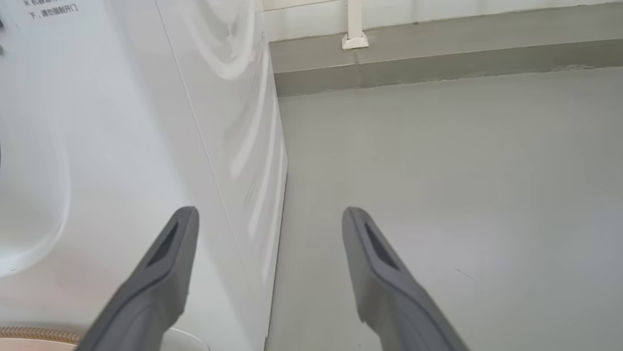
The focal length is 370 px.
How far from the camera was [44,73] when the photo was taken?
0.681 feet

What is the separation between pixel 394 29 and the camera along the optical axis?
1279 mm

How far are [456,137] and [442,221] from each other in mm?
287

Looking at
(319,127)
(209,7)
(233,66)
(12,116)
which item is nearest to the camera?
(12,116)

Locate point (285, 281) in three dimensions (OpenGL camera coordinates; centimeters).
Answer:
(-4.5, -18.1, -61.0)

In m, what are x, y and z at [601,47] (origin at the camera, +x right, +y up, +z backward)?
(0.763, 0.340, -1.056)

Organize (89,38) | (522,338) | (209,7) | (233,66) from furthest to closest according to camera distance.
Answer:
(522,338) → (233,66) → (209,7) → (89,38)

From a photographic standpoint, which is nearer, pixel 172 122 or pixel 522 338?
pixel 172 122

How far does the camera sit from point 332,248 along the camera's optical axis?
0.66 metres

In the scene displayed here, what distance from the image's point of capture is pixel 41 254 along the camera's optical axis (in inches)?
12.81

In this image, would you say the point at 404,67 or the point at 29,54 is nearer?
the point at 29,54

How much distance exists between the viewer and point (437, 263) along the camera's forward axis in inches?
24.55

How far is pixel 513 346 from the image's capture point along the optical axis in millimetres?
507

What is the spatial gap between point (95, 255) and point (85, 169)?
0.365 ft

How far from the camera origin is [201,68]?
12.33 inches

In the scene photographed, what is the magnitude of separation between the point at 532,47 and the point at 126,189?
3.739 ft

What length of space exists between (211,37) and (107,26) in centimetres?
16.1

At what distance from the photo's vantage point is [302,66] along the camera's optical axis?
1118mm

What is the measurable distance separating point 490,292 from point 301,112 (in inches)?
26.66

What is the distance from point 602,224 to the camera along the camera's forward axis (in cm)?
66.4

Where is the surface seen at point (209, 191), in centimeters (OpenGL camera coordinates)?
(-9.2, -1.5, -31.4)

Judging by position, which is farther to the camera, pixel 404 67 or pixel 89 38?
pixel 404 67

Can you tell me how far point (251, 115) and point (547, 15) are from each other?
3.776 ft
